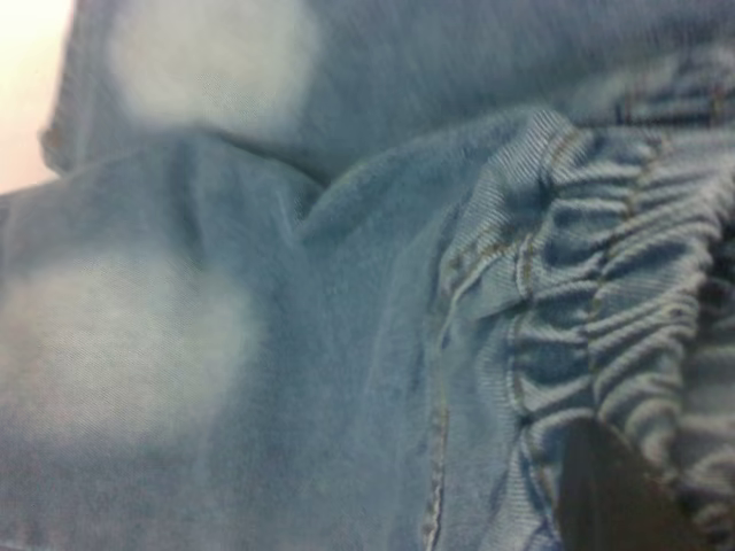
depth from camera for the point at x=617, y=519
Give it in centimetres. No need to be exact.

It's roughly 9 centimetres from the lens.

